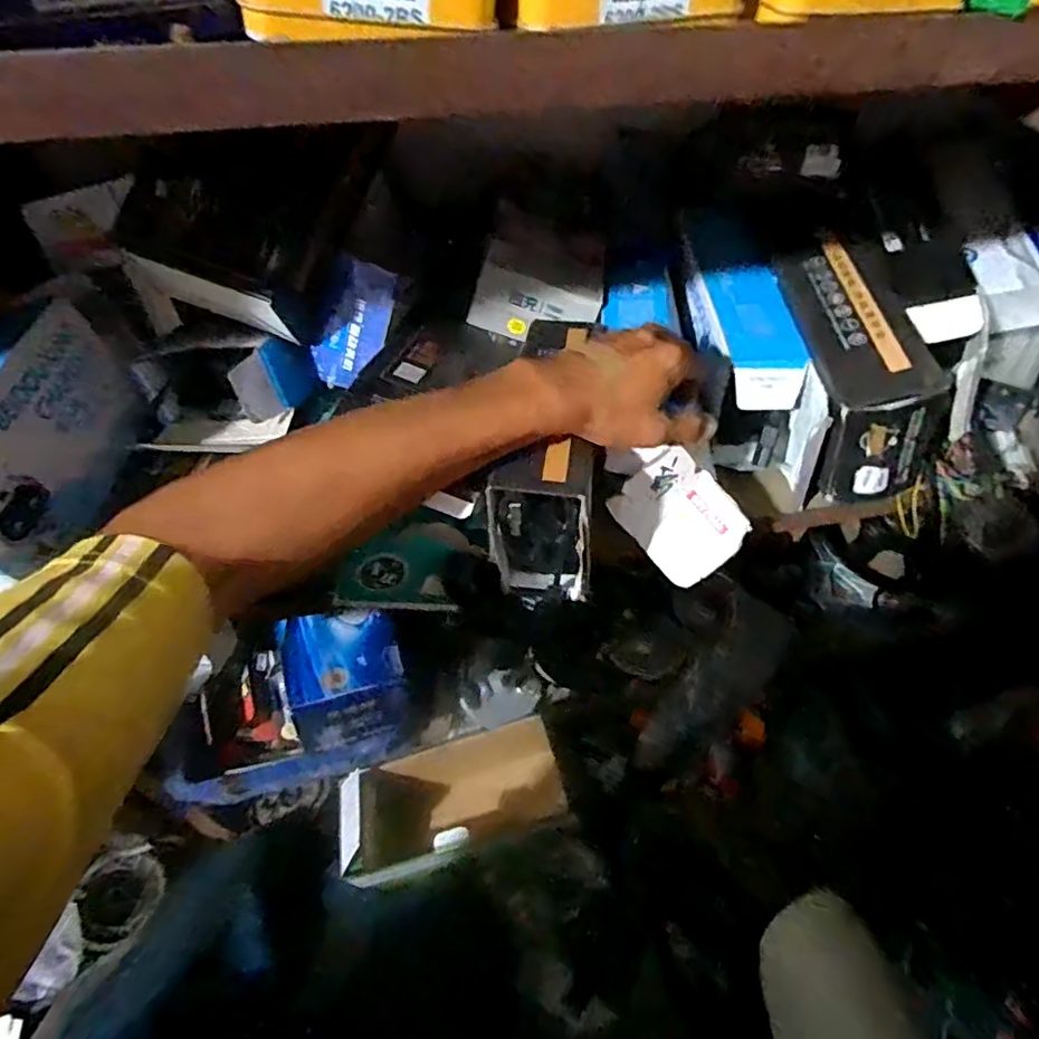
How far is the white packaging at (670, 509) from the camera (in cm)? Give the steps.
Edge pixels: (611, 454), (715, 571)
True size ≈ 13.1 cm
Size in the image = sqrt((715 - 611)^2 + (571 - 454)^2) = 157 px
Focal length ≈ 630 px
Depth = focal length * true size / size in the image = 630 * 13.1 / 157 = 52.6 cm
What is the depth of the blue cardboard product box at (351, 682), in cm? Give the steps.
Edge pixels: (338, 614), (338, 749)
True size ≈ 14.8 cm
Size in the image = 749 - 614 = 135 px
Depth = focal length * true size / size in the image = 630 * 14.8 / 135 = 69.1 cm
